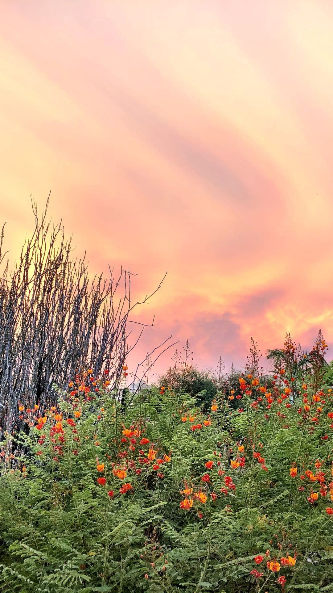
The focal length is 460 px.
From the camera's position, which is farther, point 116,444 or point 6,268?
point 6,268

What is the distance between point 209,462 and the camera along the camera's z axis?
7.59 ft

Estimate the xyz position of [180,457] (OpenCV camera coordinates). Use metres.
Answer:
(0.09, 1.05, 2.97)

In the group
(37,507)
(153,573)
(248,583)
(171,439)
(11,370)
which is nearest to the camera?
(153,573)

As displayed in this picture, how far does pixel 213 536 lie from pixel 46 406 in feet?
10.9

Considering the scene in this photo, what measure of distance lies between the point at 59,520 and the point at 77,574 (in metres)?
0.60

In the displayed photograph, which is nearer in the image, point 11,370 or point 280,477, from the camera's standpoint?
point 280,477

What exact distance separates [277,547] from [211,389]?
7987 millimetres

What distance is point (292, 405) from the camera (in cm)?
498

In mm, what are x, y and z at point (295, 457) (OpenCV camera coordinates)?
(863, 1075, 3043)

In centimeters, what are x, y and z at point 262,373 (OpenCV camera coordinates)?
(91, 73, 433)

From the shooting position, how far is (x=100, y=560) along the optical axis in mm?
2246

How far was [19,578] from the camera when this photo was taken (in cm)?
232

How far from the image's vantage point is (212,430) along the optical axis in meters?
4.11

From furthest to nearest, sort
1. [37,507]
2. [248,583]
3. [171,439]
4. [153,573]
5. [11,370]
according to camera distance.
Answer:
[11,370], [171,439], [37,507], [248,583], [153,573]

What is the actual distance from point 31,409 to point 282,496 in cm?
277

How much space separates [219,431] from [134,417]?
30.0 inches

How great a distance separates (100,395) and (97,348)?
109cm

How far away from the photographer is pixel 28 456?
4535mm

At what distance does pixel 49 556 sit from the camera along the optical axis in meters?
2.21

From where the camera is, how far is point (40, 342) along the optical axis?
5453 millimetres

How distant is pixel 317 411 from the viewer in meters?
3.79

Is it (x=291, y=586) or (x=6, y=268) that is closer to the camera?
(x=291, y=586)
